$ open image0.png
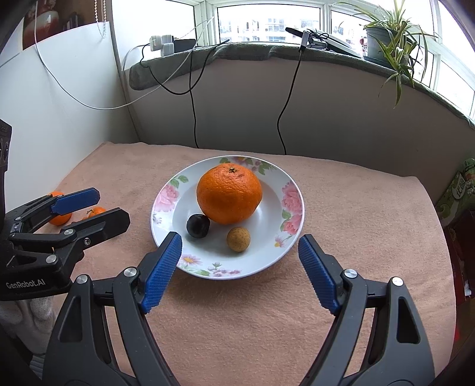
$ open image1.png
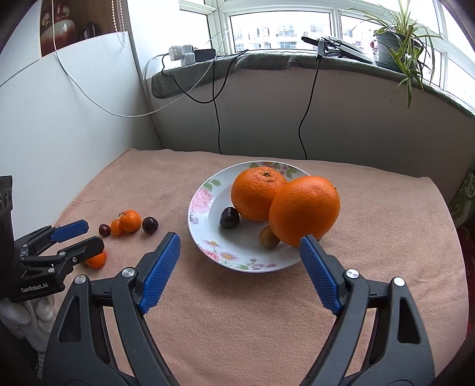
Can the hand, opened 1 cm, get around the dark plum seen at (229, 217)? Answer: no
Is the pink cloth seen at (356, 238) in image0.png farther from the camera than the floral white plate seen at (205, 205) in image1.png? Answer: no
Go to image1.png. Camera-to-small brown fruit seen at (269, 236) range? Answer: 20 cm
